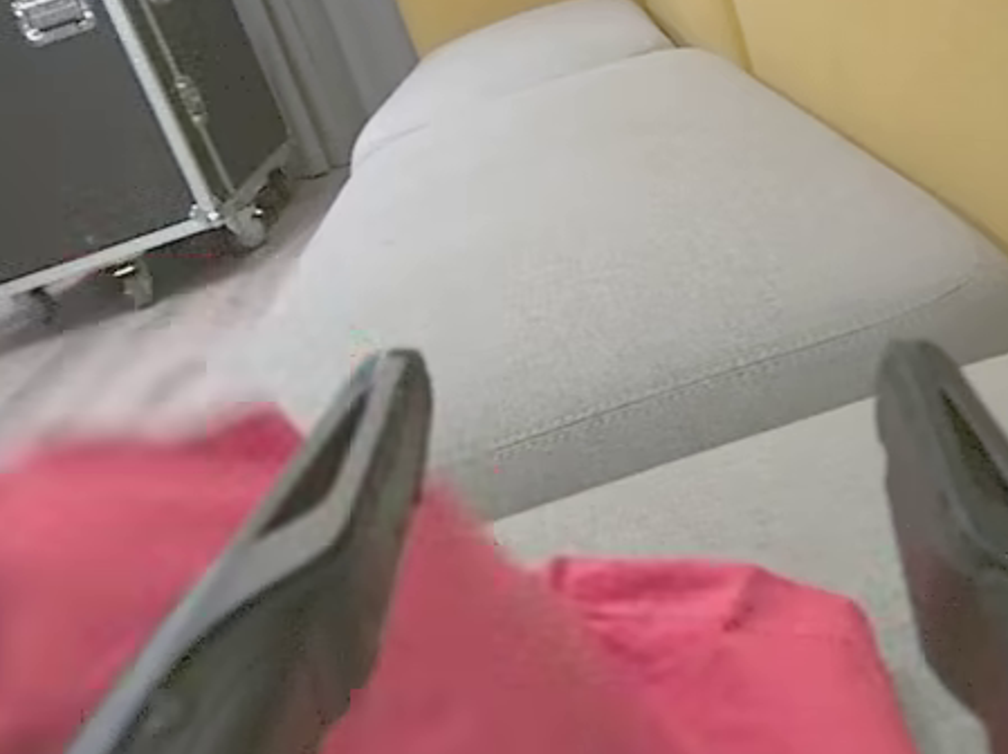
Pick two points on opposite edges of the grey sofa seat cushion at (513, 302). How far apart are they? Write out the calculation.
True size ≈ 45.4 cm
Endpoints: (259, 386), (896, 177)
Size in pixels = √((896 − 259)² + (386 − 177)²) = 670 px
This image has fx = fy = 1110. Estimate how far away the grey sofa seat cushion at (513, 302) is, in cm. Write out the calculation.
Distance from the camera = focal length × true size ÷ size in pixels = 1110 × 45.4 ÷ 670 = 75.2 cm
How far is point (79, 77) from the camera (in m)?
2.429
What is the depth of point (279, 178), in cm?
332.1
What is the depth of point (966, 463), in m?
0.090
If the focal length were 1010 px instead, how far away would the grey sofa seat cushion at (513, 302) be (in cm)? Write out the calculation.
Distance from the camera = focal length × true size ÷ size in pixels = 1010 × 45.4 ÷ 670 = 68.4 cm
